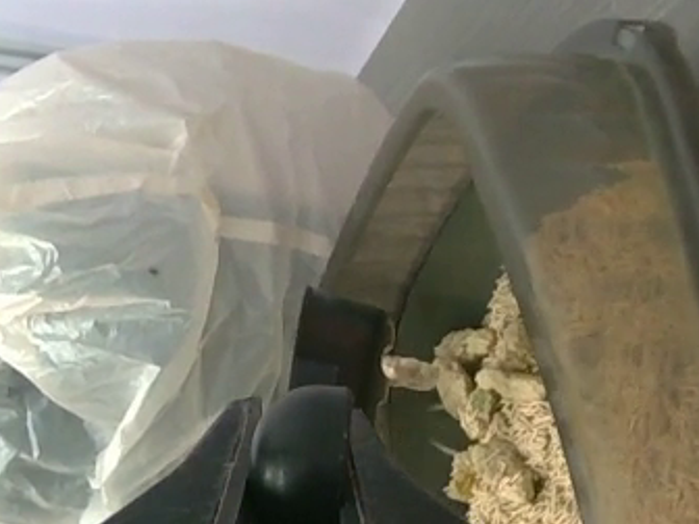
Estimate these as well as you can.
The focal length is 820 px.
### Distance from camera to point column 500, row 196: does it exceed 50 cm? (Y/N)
N

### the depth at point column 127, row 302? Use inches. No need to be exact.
It's roughly 12 in from the lens.

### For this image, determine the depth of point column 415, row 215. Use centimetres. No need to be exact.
36 cm.

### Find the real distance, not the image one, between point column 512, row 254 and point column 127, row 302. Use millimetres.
162 mm

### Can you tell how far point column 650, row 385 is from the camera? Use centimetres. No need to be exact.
19 cm from the camera.

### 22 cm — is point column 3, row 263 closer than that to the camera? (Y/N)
N

